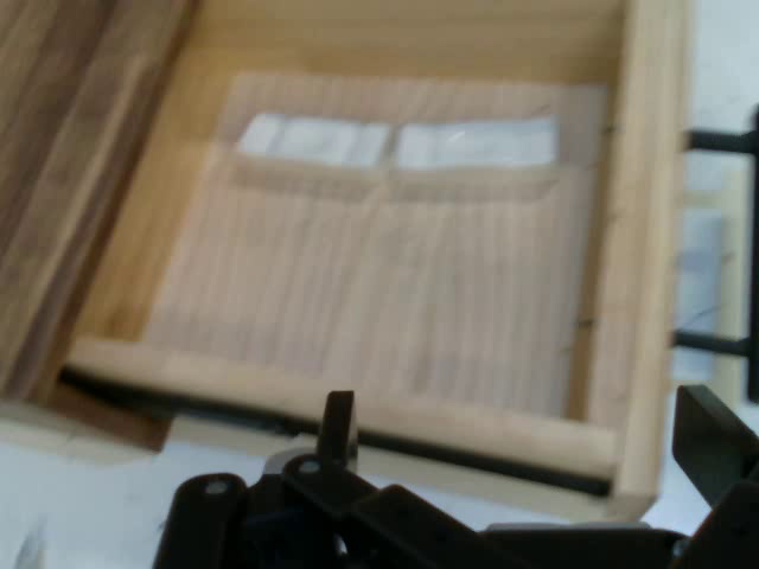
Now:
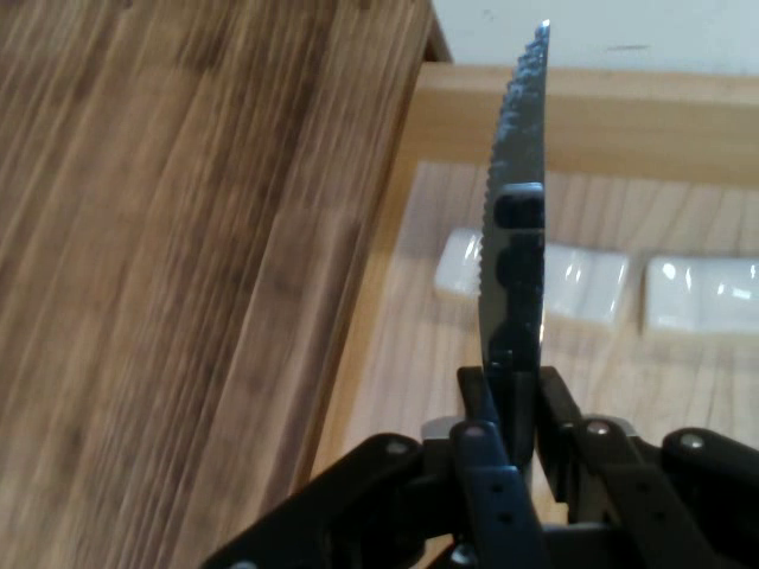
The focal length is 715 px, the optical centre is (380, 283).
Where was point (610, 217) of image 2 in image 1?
[380, 104]
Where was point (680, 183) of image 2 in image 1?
[431, 76]
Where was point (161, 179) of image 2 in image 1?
[2, 50]
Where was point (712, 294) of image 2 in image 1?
[444, 143]
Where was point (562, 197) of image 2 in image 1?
[347, 92]
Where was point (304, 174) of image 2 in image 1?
[116, 35]
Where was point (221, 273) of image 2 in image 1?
[42, 108]
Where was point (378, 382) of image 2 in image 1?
[192, 238]
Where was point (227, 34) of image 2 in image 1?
out of view
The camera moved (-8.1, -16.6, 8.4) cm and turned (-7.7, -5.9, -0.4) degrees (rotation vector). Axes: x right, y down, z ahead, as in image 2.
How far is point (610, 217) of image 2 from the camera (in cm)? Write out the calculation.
In image 1: (380, 104)
Lens distortion: small
Without the rotation = (380, 104) rotated by (7.7, 5.9, 0.4) degrees = (457, -3)
Shift in y = -3 - 217 = -220 px
Pixels from centre = -3 - 283 = -286 px
Depth = (focal length * move down - pixels from centre * move ahead) / shift = (715 * (-16.6) - (-286) * 8.4) / (-220) = (-11869 - (-2402.4)) / (-220) = -9466.6 / (-220) = 43.0 cm
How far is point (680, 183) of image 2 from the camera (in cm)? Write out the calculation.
In image 1: (431, 76)
Lens distortion: small
Without the rotation = (431, 76) rotated by (7.7, 5.9, 0.4) degrees = (512, -36)
Shift in y = -36 - 183 = -219 px
Pixels from centre = -36 - 283 = -319 px
Depth = (focal length * move down - pixels from centre * move ahead) / shift = (715 * (-16.6) - (-319) * 8.4) / (-219) = (-11869 - (-2679.6)) / (-219) = -9189.4 / (-219) = 42.0 cm
